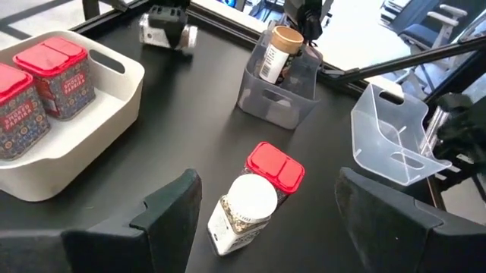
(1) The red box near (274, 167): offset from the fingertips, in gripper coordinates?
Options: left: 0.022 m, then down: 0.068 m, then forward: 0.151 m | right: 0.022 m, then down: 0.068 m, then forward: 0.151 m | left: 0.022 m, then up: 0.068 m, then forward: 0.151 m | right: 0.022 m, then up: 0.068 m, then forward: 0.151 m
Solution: right: 0.022 m, then down: 0.068 m, then forward: 0.151 m
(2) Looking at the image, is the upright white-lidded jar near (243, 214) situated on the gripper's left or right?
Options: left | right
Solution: left
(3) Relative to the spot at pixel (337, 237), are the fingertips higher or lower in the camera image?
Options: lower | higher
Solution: higher
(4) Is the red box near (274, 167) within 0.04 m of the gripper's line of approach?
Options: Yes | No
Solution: No
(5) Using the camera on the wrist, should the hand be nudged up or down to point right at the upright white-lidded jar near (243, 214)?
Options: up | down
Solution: down
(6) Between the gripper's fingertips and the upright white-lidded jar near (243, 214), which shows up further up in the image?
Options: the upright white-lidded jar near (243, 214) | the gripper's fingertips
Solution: the gripper's fingertips
